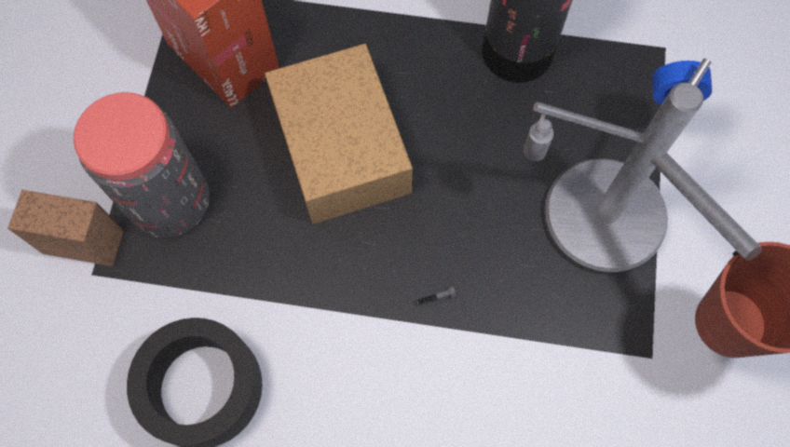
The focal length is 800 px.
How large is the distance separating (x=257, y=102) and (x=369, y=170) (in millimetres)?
172

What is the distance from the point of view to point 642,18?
0.870 meters

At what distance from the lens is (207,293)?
2.514 ft

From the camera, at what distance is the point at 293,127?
756 mm

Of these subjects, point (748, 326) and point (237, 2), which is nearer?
point (748, 326)

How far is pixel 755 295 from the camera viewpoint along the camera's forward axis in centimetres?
65.7

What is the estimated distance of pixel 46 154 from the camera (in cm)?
81.8

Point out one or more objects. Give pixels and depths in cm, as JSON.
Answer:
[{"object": "cup", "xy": [749, 305], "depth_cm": 66.3}]

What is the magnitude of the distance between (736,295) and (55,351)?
612 mm

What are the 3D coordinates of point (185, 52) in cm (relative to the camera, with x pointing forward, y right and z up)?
(81.4, -21.3, 17.4)

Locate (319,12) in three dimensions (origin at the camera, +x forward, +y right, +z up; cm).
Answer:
(87.4, -8.3, 23.1)

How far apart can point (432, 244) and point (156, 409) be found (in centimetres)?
29.6

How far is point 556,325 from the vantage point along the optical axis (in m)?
0.753

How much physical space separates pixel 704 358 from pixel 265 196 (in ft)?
1.472

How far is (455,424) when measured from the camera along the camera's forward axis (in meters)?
0.723

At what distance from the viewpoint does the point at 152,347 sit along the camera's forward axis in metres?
0.700

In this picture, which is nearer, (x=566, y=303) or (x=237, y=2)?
(x=237, y=2)

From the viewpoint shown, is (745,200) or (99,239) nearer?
(99,239)
